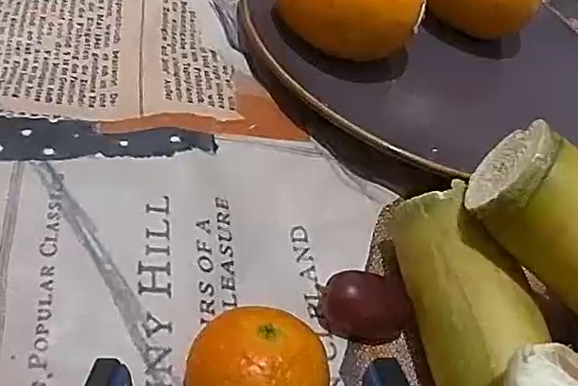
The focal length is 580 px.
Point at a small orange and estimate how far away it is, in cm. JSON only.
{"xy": [256, 365], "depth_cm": 12.6}
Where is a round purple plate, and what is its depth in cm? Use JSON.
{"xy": [434, 104], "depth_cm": 23.8}
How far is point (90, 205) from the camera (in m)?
0.166
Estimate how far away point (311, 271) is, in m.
0.177
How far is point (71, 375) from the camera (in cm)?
13.7
